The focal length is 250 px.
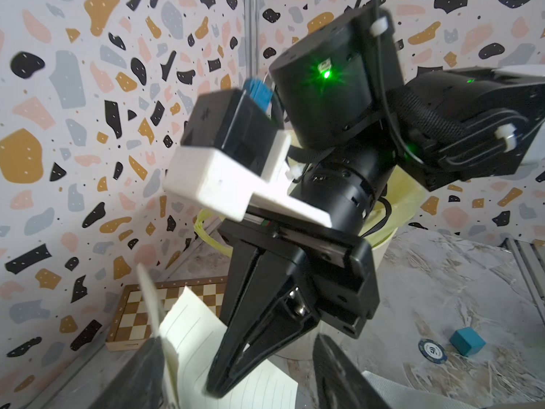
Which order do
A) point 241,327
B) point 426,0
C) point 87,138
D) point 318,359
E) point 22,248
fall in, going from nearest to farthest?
1. point 318,359
2. point 241,327
3. point 22,248
4. point 87,138
5. point 426,0

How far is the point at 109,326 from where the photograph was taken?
1.486 ft

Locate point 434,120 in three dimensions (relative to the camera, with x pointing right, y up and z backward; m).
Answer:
(0.100, 0.049, -0.171)

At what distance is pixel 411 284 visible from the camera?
575 mm

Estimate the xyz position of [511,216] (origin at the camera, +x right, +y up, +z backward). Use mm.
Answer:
(578, -27, -688)

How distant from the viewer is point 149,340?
84mm

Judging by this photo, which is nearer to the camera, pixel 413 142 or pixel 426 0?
pixel 413 142

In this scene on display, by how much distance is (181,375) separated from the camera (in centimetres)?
12.1

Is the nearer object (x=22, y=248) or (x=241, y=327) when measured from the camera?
(x=241, y=327)

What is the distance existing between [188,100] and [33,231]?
15.79 inches

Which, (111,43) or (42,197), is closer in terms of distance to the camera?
(42,197)

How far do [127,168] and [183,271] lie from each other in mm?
260

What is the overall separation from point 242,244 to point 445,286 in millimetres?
583

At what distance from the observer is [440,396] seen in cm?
21.3

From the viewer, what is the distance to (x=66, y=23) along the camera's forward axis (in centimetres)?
30.5

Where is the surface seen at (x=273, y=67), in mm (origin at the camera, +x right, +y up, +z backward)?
(0, 81, -159)

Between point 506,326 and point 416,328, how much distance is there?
163mm

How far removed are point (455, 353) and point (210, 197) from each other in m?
0.555

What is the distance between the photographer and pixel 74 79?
32.5 cm

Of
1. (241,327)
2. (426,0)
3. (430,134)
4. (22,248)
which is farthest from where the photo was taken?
(426,0)

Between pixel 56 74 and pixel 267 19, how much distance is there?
0.570m

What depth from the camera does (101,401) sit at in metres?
0.058

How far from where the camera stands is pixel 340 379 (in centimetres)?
7.3
